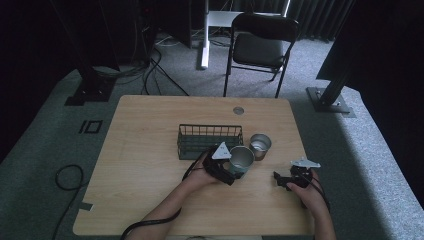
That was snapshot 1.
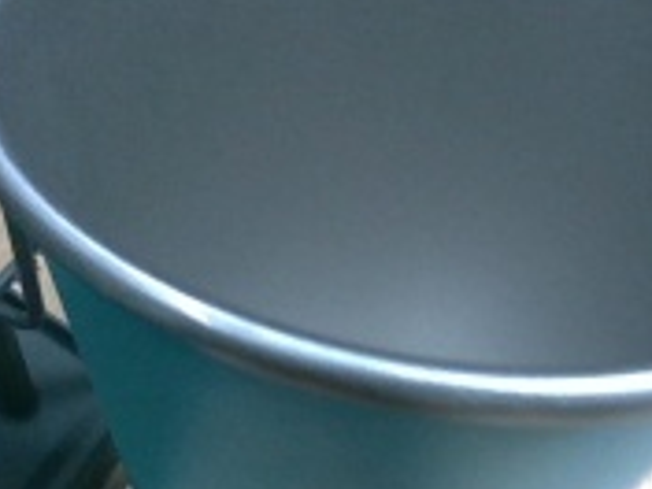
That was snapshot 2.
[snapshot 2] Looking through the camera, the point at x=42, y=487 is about 14.1 cm away.
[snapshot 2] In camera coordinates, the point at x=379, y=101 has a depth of 10.9 cm.
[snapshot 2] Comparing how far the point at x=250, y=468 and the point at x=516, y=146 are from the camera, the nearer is the point at x=250, y=468.
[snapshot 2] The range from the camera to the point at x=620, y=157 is 9.9 cm.
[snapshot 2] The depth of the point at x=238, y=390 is 5.2 cm.
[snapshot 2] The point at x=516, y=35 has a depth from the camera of 10.1 cm.
